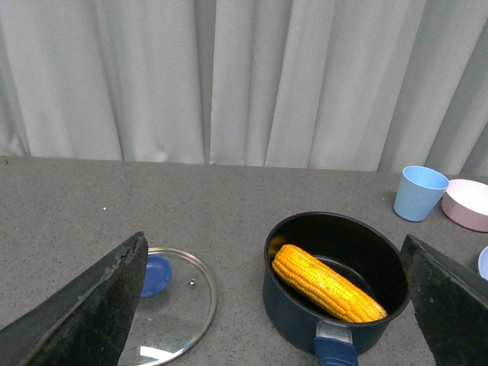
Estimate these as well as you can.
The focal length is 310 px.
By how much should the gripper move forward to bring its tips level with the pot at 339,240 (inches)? 10.4 in
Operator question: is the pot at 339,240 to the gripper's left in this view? no
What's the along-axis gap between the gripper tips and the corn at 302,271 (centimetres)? 19.2 cm
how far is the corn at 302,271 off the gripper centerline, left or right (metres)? 0.062 m to the right
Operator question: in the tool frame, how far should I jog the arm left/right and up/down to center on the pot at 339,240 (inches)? 5.1 in to the right and 8.6 in down
